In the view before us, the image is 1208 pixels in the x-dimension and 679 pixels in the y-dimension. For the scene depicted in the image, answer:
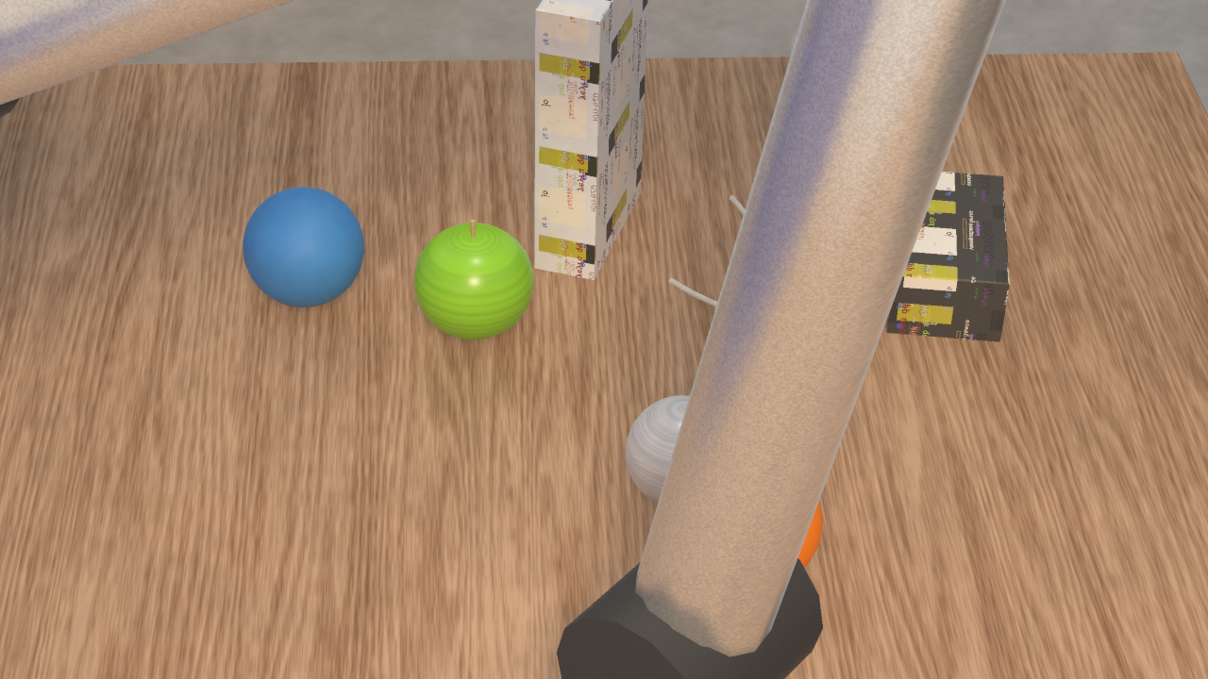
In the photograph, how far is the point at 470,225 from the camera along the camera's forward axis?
1.240 metres

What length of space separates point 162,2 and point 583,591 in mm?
477

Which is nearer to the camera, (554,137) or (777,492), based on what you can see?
(777,492)

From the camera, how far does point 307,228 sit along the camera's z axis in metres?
1.232

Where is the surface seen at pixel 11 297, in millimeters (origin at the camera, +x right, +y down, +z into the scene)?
(-331, -23, 1277)

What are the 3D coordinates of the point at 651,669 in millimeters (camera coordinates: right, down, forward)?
(18, 127, 877)

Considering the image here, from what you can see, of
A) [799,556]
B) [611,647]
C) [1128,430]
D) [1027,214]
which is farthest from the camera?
[1027,214]

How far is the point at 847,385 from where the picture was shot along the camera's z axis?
784 mm

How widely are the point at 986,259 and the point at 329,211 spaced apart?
1.182 feet

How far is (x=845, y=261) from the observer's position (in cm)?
73.4

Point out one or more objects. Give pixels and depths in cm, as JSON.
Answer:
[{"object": "box", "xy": [587, 128], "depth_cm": 123.9}]

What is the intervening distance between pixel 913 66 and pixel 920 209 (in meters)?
0.068

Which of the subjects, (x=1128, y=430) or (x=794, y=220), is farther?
(x=1128, y=430)

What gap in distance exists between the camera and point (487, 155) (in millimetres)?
1400

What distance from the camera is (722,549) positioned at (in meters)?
0.838

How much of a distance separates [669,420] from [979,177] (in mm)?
301

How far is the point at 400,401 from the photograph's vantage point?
1213 millimetres

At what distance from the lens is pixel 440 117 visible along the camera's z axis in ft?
4.699
